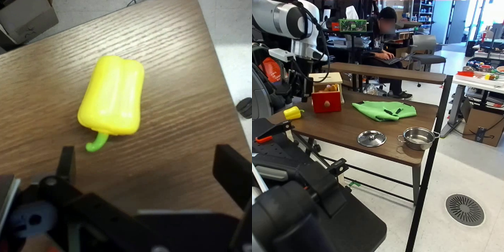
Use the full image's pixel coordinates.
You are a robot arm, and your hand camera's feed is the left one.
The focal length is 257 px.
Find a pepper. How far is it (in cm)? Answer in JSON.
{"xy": [112, 96], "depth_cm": 19.4}
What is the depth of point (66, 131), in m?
0.230
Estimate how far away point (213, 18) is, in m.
0.925
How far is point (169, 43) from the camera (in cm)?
22.7
